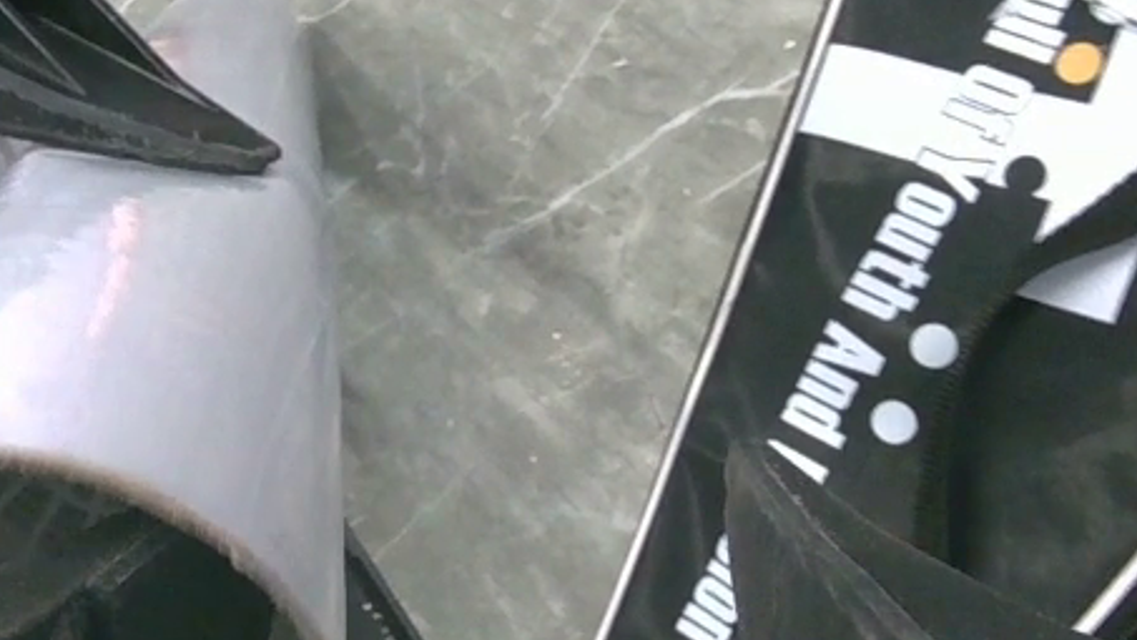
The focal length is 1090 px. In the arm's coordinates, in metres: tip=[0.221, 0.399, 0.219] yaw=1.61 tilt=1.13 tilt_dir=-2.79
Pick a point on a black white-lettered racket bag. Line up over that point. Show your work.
Black white-lettered racket bag: at (1083, 294)
Going straight down, the gripper lands at: (893, 480)
Offset right in the picture: about 0.052 m
Offset up in the picture: about 0.047 m
Picture right, in the arm's axes = (cos(yaw), sin(yaw)) = (cos(1.61), sin(1.61)) = (-0.039, 0.999)
Picture up, in the arm's axes = (-sin(yaw), cos(yaw)) = (-0.999, -0.039)
Move = offset right * picture right + offset up * picture up = 0.052 * (-0.039, 0.999) + 0.047 * (-0.999, -0.039) = (-0.049, 0.050) m
Goal = tip + move = (0.221, 0.399) + (-0.049, 0.050) = (0.172, 0.449) m
Length of the move = sqrt((-0.049)^2 + 0.050^2) = 0.070 m
Lined up before the move (within 0.02 m)? 0.070 >= 0.02, so no
